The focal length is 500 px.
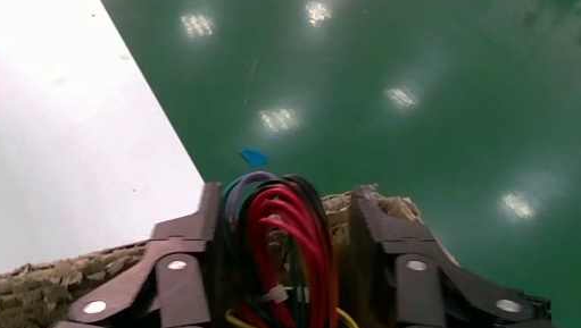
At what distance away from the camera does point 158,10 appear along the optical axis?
1964mm

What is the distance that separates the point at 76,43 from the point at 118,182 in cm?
24.3

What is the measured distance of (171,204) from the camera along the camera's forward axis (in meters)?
0.510

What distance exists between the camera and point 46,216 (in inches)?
18.06

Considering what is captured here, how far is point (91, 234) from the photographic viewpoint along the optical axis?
459 mm

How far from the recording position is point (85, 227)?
46.3 cm

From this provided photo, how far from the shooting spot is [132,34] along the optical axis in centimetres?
180.7

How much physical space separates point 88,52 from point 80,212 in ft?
0.854

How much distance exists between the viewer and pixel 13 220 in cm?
44.5

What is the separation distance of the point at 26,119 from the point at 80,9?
23.6 cm

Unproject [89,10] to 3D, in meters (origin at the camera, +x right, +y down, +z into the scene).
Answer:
(-0.287, -0.218, 0.698)

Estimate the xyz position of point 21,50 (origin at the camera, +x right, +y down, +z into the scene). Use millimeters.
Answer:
(-337, -142, 603)

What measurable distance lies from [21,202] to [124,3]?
5.457 feet

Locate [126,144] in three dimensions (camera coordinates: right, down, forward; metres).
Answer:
(-0.185, -0.021, 0.549)

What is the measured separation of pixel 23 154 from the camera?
1.636ft

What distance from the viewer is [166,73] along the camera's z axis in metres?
1.711
